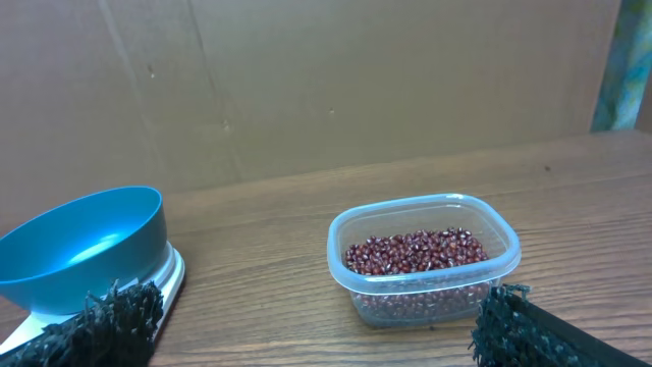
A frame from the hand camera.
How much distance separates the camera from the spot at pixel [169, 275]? ~37.3 centimeters.
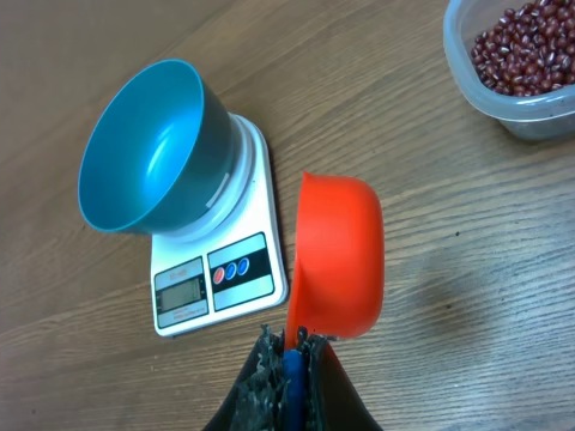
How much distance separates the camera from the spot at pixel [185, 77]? ~36.6 centimeters.
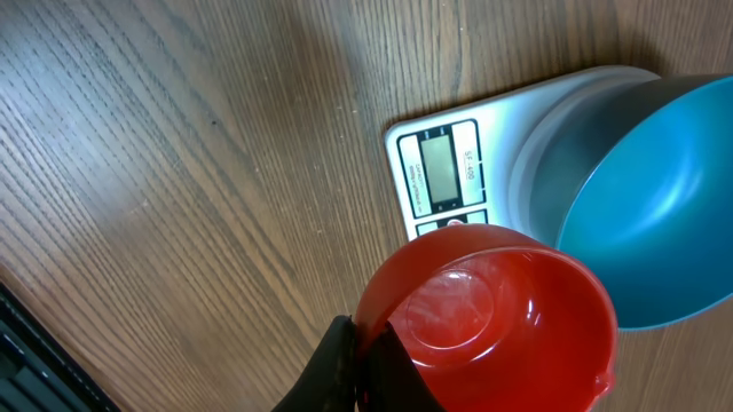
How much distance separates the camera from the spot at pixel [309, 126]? ~25.7 centimeters.
